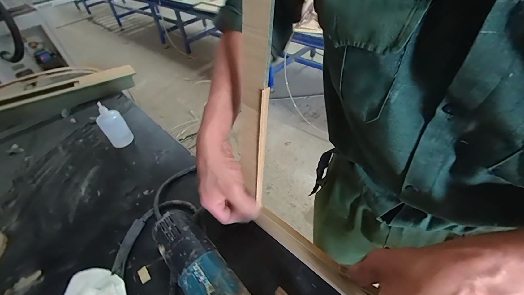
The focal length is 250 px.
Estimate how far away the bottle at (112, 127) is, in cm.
56.6
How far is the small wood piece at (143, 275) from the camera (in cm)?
38.1
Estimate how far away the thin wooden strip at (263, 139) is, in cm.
34.0
